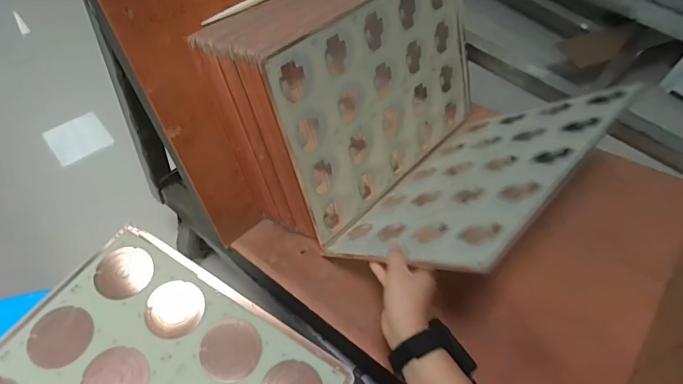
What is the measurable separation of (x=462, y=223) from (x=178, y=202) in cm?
53.9

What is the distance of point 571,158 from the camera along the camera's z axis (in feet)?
1.813

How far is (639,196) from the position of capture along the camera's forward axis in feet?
2.307

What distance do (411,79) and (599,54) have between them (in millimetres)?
843

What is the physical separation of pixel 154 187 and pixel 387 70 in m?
0.502

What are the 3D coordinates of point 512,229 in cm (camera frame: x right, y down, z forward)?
(17.8, 3.8, 47.0)

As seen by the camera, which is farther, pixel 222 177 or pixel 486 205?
pixel 222 177

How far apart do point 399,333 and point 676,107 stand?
4.399 ft

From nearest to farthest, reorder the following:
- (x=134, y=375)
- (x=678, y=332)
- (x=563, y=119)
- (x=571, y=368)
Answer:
1. (x=134, y=375)
2. (x=678, y=332)
3. (x=571, y=368)
4. (x=563, y=119)

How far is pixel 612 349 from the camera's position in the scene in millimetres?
597

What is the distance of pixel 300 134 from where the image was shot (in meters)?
0.609

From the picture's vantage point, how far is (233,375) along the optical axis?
17.66 inches

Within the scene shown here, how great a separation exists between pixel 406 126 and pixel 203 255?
545 millimetres

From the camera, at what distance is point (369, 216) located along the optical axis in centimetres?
72.4

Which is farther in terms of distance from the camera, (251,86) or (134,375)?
(251,86)

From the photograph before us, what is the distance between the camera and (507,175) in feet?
1.953

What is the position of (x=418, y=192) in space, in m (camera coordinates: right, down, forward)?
(0.123, 0.000, 0.716)

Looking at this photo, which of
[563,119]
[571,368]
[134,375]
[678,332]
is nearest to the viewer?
[134,375]

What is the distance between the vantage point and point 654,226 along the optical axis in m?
0.679

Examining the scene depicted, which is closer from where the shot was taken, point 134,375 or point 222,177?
point 134,375

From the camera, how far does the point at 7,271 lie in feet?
3.041

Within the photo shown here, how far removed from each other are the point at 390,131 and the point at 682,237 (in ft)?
1.483

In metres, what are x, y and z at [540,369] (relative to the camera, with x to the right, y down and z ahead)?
(0.250, 0.224, 0.574)
